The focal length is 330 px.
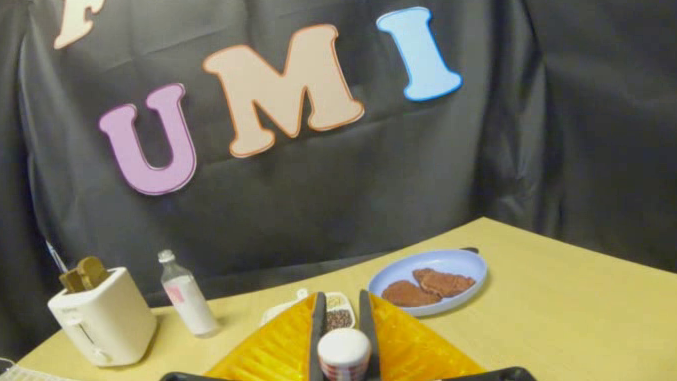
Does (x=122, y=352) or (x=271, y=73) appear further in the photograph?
(x=271, y=73)

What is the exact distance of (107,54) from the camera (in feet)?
2.460

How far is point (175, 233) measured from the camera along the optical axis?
0.863 metres

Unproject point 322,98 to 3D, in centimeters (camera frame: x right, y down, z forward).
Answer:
(-4.4, -28.3, 85.0)

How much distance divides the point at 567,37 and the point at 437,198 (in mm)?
709

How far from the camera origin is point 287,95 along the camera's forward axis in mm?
839

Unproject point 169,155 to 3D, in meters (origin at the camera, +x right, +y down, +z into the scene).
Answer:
(-0.476, -0.105, 0.831)

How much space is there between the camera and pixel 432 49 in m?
0.852

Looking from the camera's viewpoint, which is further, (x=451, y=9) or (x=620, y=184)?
(x=451, y=9)

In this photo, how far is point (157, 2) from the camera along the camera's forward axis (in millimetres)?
742

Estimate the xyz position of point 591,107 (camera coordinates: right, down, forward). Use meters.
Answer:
(0.749, -0.265, 0.723)

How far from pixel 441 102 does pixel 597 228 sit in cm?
70.7

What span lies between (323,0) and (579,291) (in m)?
1.002

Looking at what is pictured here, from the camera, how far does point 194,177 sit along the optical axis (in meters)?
0.847

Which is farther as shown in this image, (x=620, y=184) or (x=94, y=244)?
(x=94, y=244)

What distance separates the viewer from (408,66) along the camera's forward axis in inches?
33.71

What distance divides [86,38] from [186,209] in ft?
2.507

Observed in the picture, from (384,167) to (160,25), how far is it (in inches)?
33.03

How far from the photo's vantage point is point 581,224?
34.91 inches

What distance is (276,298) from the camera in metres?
0.646

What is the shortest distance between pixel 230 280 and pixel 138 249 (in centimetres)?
30.8

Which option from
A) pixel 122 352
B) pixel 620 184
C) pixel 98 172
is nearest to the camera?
pixel 122 352

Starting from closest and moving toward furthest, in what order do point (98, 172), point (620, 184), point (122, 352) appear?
point (122, 352) < point (620, 184) < point (98, 172)
